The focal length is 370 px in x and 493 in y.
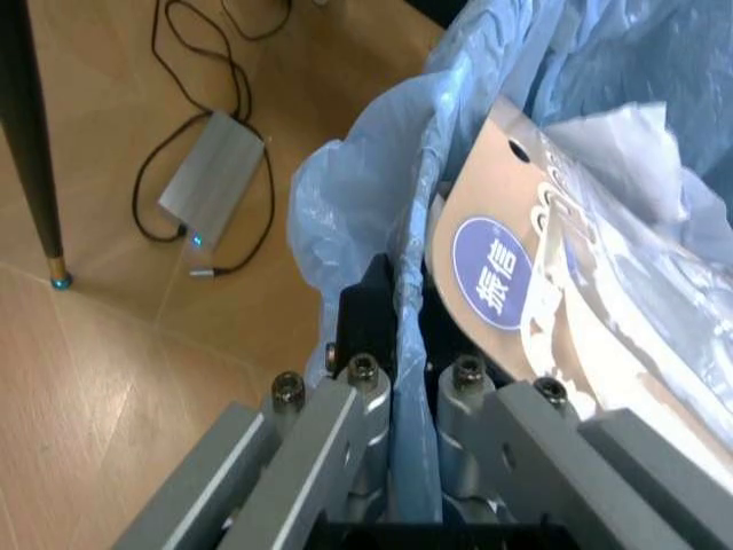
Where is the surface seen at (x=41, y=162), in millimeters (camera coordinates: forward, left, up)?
(505, 440, 121)

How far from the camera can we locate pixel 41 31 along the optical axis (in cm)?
86.5

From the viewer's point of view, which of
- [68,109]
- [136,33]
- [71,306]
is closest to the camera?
[71,306]

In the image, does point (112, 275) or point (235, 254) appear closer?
point (112, 275)

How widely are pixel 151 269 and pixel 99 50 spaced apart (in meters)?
0.457

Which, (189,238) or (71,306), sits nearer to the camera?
(71,306)

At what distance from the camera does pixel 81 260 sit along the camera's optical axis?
0.763m

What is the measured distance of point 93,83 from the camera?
0.878 meters

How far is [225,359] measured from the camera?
0.812 m

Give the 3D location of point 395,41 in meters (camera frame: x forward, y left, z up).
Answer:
(1.329, -0.114, 0.639)

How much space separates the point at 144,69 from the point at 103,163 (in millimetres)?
230

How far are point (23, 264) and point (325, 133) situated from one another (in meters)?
0.726

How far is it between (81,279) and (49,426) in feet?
0.711

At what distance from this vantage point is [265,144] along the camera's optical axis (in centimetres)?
100.3

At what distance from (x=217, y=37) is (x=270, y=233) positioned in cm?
47.9

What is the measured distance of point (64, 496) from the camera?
649 mm

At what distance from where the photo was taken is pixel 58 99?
838 millimetres

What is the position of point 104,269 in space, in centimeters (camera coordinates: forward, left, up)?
(77.3, 54.1, 1.6)

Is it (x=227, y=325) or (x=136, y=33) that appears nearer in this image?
(x=227, y=325)

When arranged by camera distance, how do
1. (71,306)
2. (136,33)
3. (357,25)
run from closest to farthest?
(71,306)
(136,33)
(357,25)

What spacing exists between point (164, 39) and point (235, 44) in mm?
183

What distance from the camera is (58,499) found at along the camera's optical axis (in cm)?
64.6

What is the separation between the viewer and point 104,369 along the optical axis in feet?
2.376
